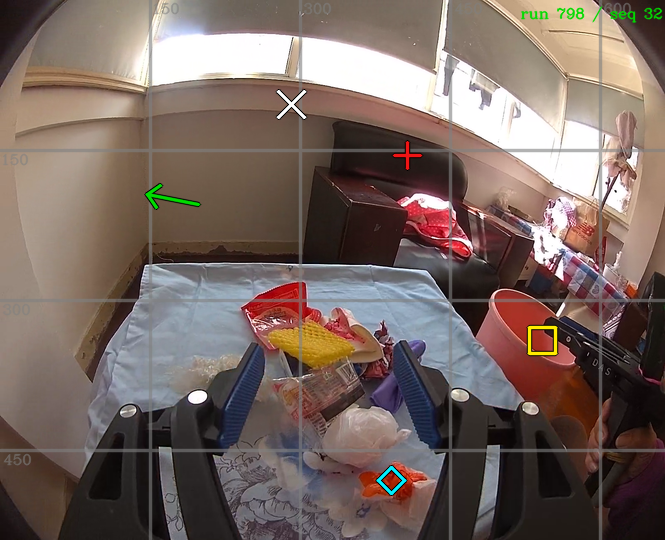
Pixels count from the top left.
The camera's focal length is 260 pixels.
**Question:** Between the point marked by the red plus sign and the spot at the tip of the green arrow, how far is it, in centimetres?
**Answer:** ~140.0 centimeters

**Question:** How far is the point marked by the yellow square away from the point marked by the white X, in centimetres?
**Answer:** ~133.0 centimeters

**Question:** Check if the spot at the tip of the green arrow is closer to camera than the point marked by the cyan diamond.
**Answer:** No

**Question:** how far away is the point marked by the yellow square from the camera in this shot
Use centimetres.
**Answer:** ~40.7 centimeters

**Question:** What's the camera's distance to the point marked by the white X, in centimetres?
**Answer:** ~101.4 centimeters

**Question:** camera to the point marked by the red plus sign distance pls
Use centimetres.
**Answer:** ~115.1 centimeters

